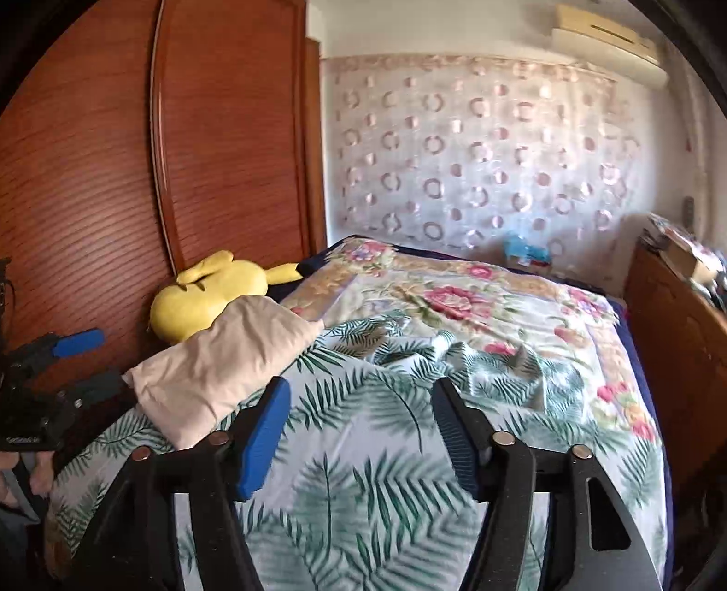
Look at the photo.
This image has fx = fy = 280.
Range to the surface at (190, 405)? Measure in cm. Leave out the unit. 28.1
Which is nearest the camera out of the floral quilt at (454, 299) and the surface at (443, 483)? Don't guess: give "not visible" if it isn't shown. surface at (443, 483)
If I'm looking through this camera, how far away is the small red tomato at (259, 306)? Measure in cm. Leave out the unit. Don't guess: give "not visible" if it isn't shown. not visible
